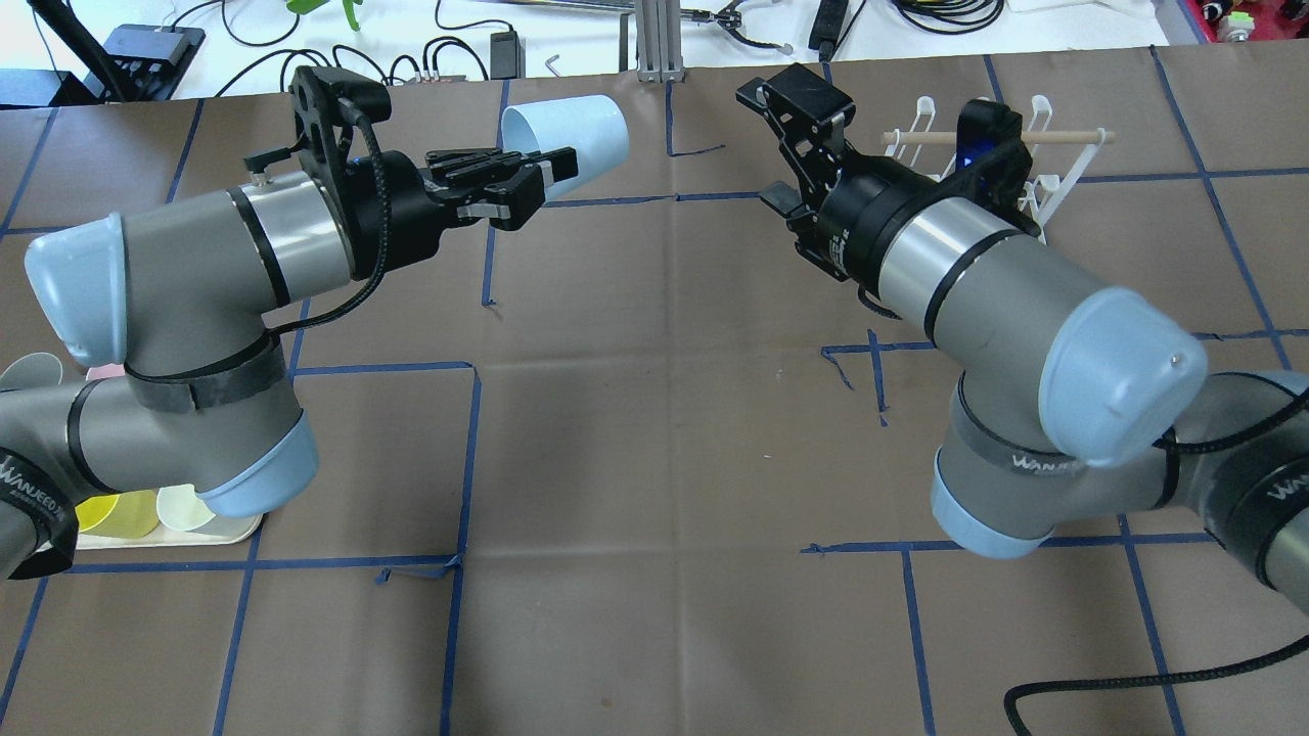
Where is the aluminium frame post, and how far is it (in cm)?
(660, 59), 103.2 cm
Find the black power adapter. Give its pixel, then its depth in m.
(507, 53), 1.204 m
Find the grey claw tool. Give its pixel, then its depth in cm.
(729, 17), 120.9 cm
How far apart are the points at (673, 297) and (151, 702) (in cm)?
72.7
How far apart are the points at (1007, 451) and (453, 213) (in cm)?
36.5
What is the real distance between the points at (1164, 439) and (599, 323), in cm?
62.4
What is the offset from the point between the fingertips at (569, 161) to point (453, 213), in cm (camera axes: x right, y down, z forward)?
-6.6, 5.8, -8.3
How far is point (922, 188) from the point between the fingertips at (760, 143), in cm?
16.4
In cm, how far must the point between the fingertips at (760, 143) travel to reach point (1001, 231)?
22.0
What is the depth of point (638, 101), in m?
1.054
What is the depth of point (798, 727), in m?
0.707
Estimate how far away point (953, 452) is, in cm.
41.9
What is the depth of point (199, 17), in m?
1.304
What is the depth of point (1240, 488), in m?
0.374
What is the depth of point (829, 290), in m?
0.909
